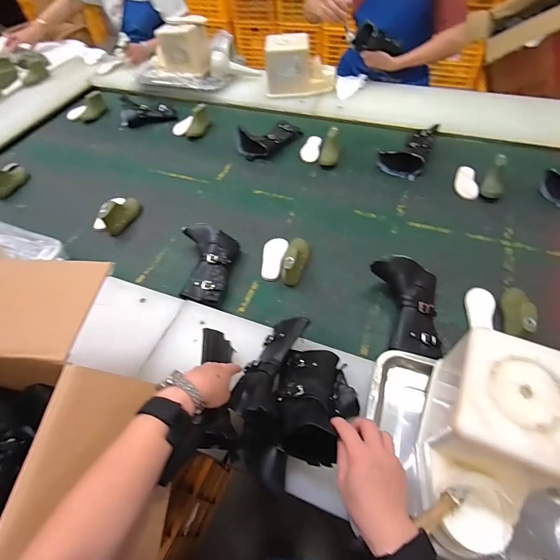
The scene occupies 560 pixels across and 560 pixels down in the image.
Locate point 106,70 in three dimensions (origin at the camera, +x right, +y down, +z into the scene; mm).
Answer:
(-759, -917, 1492)

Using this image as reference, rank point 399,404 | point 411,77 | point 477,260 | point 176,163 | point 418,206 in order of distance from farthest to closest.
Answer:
point 411,77 > point 176,163 > point 418,206 > point 477,260 > point 399,404

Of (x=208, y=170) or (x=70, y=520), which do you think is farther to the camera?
(x=208, y=170)

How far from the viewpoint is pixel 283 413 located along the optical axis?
0.460 m

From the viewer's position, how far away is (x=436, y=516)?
42.0 cm

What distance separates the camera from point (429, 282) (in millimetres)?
697

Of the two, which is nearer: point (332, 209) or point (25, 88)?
point (332, 209)

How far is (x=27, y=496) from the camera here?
332 millimetres

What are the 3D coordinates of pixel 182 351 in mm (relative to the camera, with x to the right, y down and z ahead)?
(-187, 138, 656)

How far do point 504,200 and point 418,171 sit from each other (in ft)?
0.779

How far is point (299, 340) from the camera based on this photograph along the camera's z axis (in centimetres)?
61.2

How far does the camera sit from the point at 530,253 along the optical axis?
30.69 inches

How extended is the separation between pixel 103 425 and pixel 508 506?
0.501 meters

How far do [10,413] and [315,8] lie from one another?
1414 mm

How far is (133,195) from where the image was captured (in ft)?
3.404

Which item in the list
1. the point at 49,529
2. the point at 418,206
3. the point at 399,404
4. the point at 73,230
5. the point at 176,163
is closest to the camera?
the point at 49,529

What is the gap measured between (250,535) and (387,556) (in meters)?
0.997

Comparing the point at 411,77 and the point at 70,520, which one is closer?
the point at 70,520

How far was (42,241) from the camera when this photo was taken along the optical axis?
2.746ft

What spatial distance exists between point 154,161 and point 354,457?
1095 mm

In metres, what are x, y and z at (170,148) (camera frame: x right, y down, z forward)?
(-0.377, -0.454, 1.181)

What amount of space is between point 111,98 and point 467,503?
159.8 cm

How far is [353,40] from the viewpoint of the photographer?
47.47 inches
